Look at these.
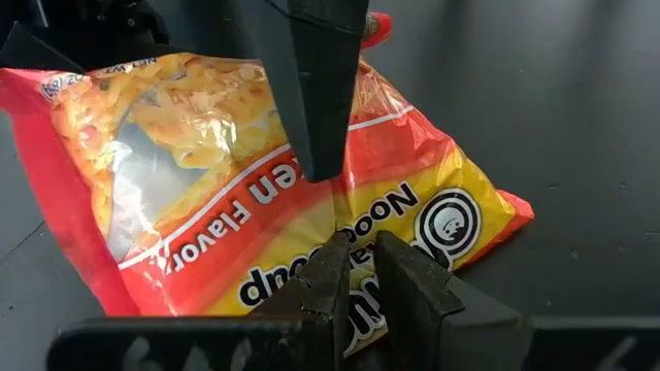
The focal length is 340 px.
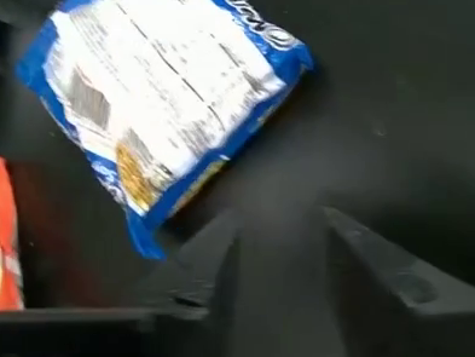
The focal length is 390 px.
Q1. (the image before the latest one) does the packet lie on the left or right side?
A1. left

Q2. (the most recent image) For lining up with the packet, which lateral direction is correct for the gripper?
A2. left

